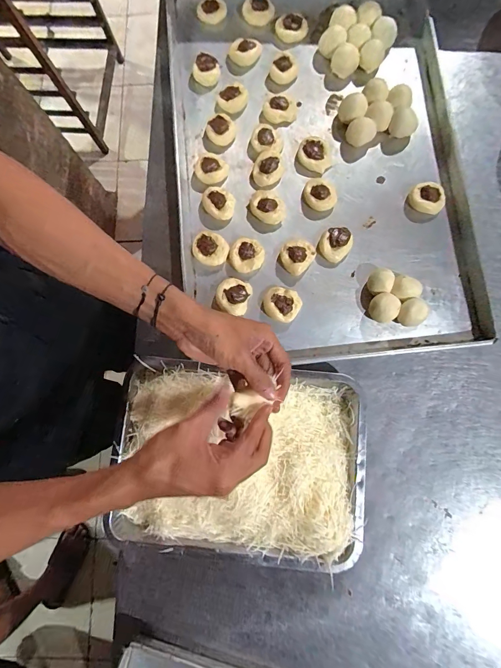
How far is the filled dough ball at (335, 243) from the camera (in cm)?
53.1
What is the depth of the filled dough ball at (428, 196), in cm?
54.7
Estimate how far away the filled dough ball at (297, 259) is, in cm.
52.8
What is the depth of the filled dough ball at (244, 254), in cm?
53.5
